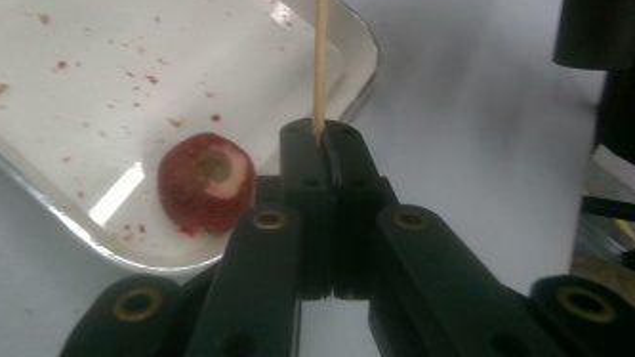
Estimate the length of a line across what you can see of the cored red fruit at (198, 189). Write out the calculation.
True size ≈ 2.9 cm
Opposite edges: (170, 218), (239, 149)
Apparent size = √((239 − 170)² + (218 − 149)²) = 98 px
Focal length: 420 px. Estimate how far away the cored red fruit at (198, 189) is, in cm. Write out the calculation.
Depth = focal length × true size / apparent size = 420 × 2.9 / 98 = 12.4 cm
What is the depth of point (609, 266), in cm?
31.6
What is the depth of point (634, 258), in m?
1.130
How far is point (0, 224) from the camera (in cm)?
11.5
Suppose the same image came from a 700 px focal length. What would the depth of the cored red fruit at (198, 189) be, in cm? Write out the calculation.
Depth = focal length × true size / apparent size = 700 × 2.9 / 98 = 20.7 cm
